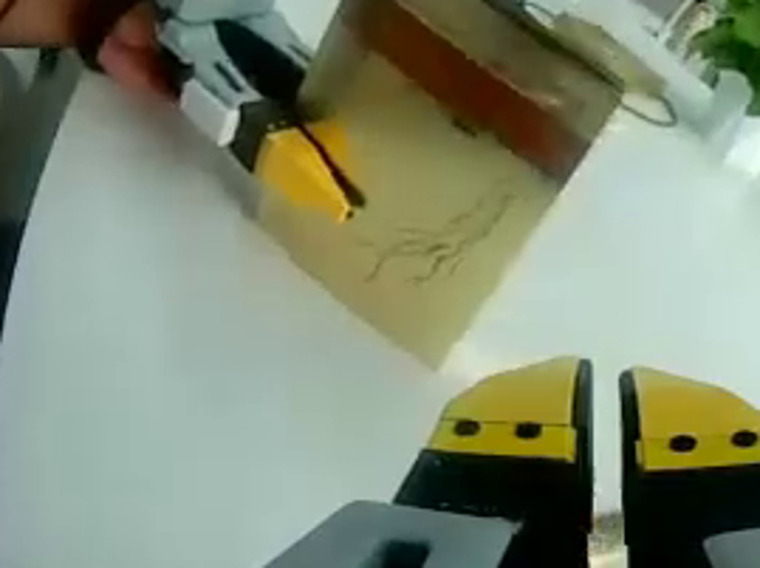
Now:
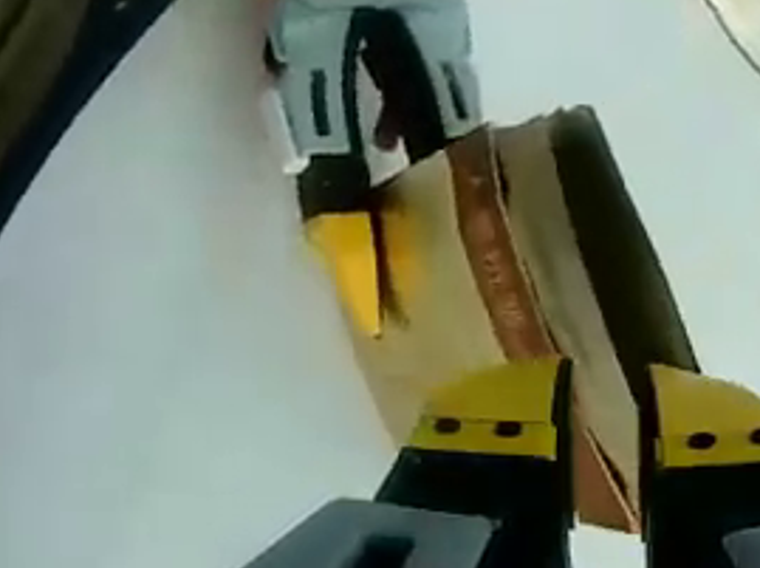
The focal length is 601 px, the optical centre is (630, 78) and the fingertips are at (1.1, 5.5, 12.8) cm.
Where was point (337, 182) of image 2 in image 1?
[265, 118]
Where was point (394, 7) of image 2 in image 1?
[237, 17]
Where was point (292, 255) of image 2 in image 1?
[242, 242]
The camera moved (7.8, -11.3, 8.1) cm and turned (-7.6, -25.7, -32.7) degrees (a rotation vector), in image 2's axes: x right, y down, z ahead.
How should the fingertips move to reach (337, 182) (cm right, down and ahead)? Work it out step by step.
In image 1: (265, 118)
Lens distortion: too large to triangulate
Depth ≈ 19.7 cm
Right of the camera ≈ -10.6 cm
Down from the camera ≈ 3.8 cm
From the fingertips = (right, down, depth) - fingertips = (-10.6, 3.8, 19.7) - (1.1, 5.5, 12.8) = (-11.7, -1.7, 6.9) cm
Between the fingers? no
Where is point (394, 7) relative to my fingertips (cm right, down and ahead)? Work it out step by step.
In image 1: (237, 17)
Lens distortion: too large to triangulate
Depth ≈ 23.4 cm
Right of the camera ≈ -9.8 cm
Down from the camera ≈ -3.0 cm
From the fingertips = (right, down, depth) - fingertips = (-9.8, -3.0, 23.4) - (1.1, 5.5, 12.8) = (-10.9, -8.5, 10.6) cm
Between the fingers? no
